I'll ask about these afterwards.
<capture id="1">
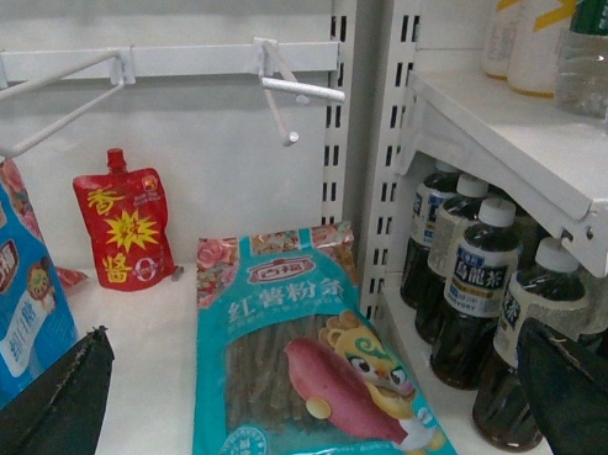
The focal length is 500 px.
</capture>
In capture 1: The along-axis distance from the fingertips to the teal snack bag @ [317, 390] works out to 20.8 cm.
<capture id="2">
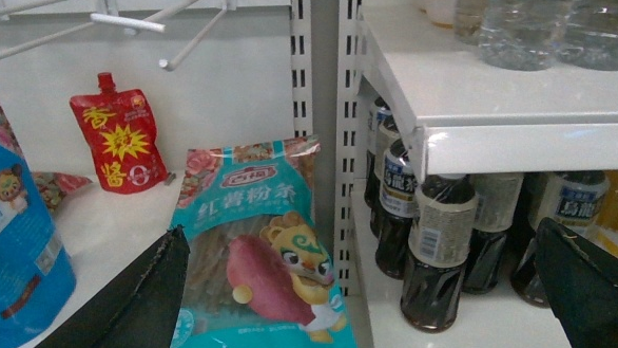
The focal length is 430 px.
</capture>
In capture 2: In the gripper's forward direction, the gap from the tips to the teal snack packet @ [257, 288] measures 20.0 cm.
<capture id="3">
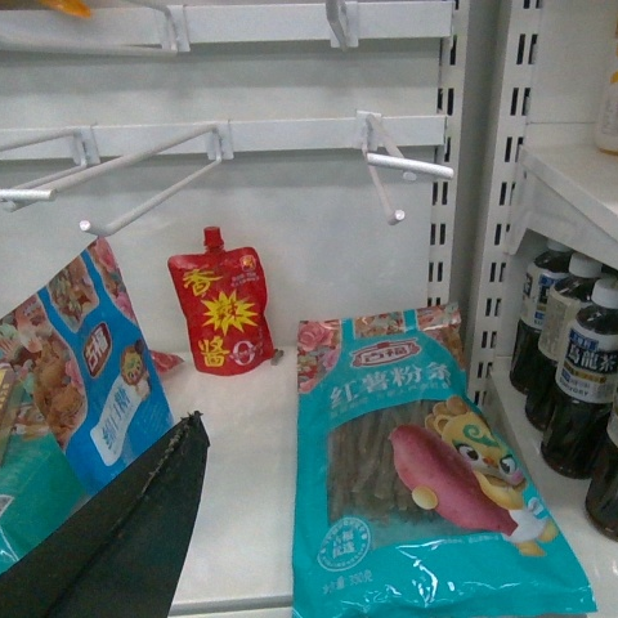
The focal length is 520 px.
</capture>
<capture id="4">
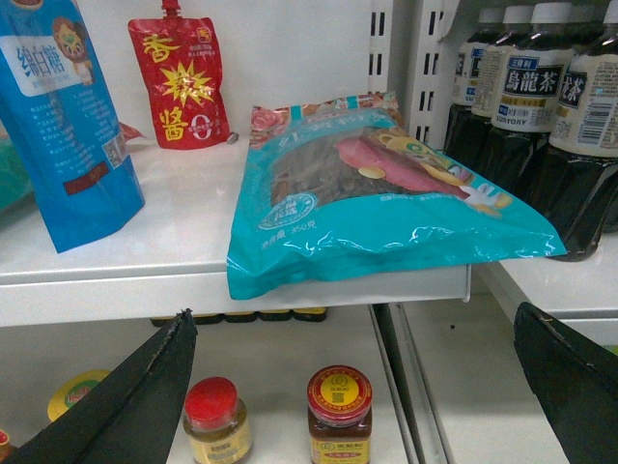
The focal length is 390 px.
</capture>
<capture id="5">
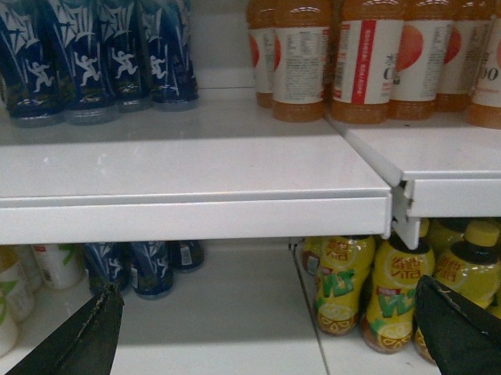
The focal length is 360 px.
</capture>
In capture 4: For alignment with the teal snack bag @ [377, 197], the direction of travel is right.
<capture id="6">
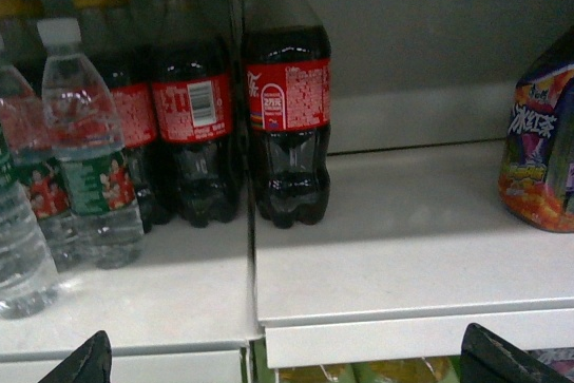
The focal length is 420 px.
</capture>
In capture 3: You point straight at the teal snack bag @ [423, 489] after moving 3.4 cm right and 24.1 cm down.
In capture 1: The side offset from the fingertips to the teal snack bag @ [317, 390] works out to 3.5 cm right.
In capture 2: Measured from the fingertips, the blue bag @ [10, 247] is 41.5 cm away.
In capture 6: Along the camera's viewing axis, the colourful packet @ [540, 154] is 36.7 cm out.
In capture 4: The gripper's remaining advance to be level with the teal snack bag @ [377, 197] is 15.9 cm.
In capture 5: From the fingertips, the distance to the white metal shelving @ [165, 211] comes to 18.0 cm.
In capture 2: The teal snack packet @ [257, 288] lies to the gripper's left.
